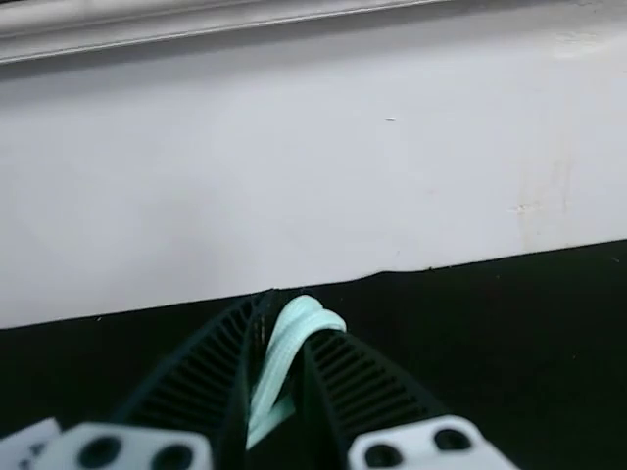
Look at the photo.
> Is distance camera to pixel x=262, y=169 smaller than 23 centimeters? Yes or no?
No.
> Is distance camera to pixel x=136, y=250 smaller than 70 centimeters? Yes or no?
Yes.
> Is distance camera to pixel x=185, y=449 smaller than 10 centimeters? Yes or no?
Yes.
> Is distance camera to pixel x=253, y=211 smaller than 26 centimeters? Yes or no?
No.
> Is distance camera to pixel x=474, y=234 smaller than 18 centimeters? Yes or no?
No.
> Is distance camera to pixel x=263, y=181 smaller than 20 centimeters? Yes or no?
No.
